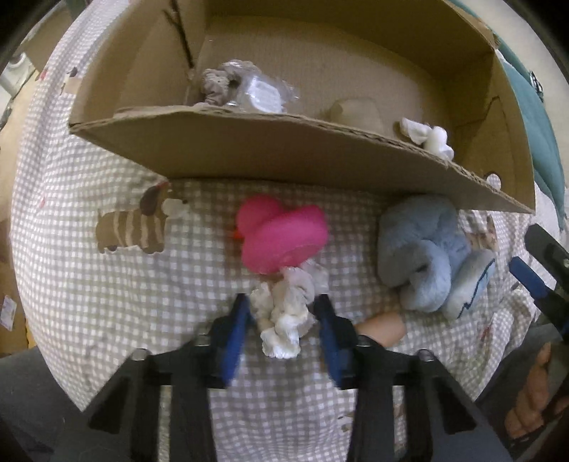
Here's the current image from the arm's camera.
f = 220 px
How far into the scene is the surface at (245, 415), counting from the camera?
The surface at (245, 415) sits about 9.7 centimeters away.
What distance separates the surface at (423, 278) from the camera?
Close to 10.5 centimeters.
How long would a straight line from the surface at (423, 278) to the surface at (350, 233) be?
About 5.8 centimeters.
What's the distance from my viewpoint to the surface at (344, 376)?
Estimated at 6.6 centimeters.
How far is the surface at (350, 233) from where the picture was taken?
About 14.3 centimeters.
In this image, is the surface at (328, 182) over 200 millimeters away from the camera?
no
